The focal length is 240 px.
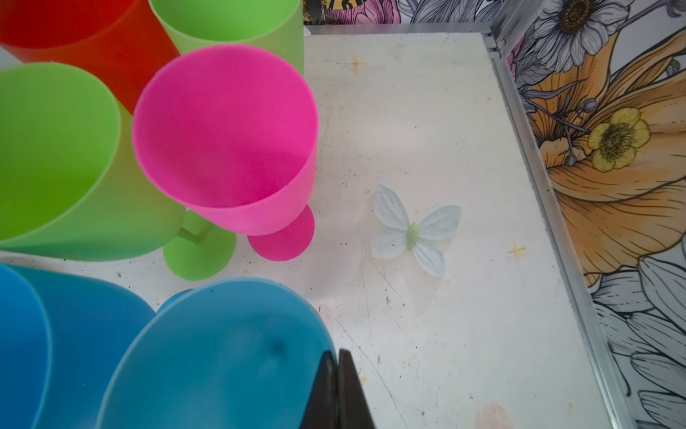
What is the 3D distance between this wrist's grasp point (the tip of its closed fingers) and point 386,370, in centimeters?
17.3

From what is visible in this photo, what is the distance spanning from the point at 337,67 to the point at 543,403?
1.435 ft

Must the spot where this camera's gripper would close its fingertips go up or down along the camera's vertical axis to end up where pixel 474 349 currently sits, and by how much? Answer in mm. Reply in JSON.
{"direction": "down", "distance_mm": 67}

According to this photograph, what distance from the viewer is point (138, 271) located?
0.249 meters

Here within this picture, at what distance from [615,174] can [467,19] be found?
1.008 ft

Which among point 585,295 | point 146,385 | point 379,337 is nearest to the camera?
point 146,385

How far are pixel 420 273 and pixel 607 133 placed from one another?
0.923ft

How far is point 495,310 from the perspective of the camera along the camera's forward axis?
10.23 inches

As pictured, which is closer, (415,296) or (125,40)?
(125,40)

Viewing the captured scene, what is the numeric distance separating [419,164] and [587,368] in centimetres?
26.9

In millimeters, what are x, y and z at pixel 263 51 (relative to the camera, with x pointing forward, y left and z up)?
(122, 37, 83)

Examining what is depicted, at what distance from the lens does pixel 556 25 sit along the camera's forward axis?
338 mm

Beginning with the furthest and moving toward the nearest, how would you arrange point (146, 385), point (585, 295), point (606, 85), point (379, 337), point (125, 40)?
1. point (585, 295)
2. point (606, 85)
3. point (379, 337)
4. point (125, 40)
5. point (146, 385)

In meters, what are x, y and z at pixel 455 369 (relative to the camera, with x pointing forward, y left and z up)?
(0.242, -0.120, -0.134)

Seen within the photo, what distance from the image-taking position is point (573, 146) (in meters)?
0.327

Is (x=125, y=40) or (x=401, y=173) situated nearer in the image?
(x=125, y=40)

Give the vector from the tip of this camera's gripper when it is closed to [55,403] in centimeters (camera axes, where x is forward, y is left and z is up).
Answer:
(-1.4, 9.4, -0.5)

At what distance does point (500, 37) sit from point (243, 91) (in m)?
0.461

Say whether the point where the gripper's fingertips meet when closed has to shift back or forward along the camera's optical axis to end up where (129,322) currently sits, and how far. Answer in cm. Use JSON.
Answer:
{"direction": "forward", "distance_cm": 2.5}

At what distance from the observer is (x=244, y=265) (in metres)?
0.256

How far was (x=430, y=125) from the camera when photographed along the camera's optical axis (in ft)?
1.045

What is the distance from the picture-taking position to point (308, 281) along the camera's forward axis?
10.07 inches

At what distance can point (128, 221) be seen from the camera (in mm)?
121

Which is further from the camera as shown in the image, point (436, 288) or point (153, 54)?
point (436, 288)

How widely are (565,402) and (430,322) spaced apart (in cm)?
15.0

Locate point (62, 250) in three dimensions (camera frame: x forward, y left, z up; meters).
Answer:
(0.107, 0.122, -0.009)

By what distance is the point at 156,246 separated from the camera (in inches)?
6.07
